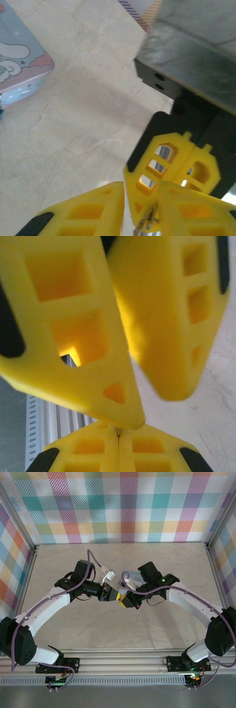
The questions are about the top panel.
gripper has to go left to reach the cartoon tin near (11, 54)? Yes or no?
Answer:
yes
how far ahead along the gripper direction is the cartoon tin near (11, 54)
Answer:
0.171 meters
